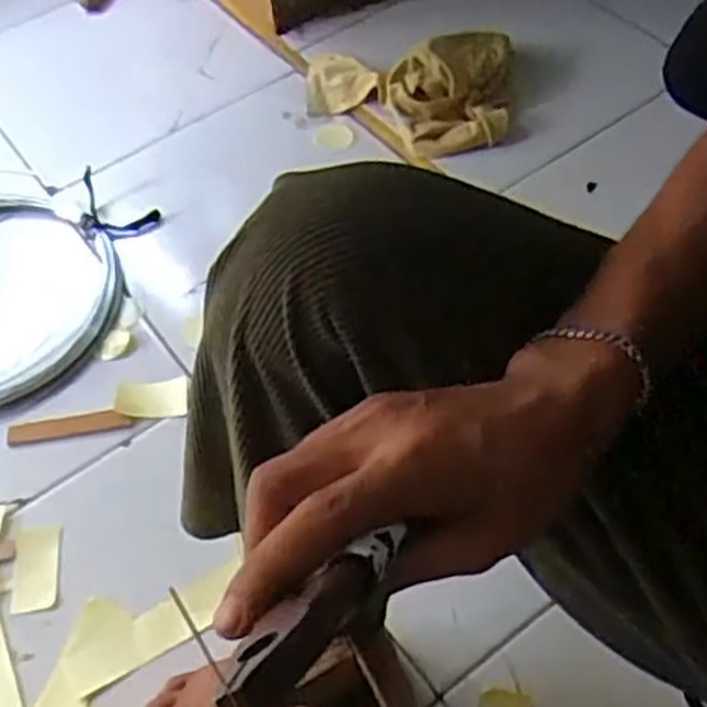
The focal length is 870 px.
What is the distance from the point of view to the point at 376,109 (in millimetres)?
1163

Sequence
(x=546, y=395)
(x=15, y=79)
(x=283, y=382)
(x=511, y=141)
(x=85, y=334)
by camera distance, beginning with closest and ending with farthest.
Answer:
1. (x=546, y=395)
2. (x=283, y=382)
3. (x=85, y=334)
4. (x=511, y=141)
5. (x=15, y=79)

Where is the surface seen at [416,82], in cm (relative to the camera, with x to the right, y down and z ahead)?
(8.0, -34.7, 110.9)

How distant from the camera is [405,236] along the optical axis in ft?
1.47

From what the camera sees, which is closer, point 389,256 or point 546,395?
point 546,395

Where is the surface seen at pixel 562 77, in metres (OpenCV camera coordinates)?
(0.283, -0.373, 1.172)

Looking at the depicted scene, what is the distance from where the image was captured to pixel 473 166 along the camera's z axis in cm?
107.7

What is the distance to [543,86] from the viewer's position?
3.809ft

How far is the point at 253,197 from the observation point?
113.7cm

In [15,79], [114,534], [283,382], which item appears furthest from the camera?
[15,79]

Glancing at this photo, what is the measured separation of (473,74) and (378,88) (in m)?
0.13

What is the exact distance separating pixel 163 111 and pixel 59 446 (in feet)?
1.73

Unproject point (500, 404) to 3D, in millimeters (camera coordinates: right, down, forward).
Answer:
(57, 19, 336)

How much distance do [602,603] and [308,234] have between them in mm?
259

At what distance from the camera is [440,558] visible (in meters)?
0.32

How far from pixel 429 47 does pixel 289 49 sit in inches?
10.25

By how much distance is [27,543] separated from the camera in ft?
2.79

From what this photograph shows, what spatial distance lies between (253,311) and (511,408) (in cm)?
14.4

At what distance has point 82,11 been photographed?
1367mm

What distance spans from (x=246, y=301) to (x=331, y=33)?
3.207 feet

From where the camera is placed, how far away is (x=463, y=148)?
1093 millimetres

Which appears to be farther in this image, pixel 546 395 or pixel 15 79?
pixel 15 79

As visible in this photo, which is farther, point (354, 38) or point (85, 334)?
point (354, 38)
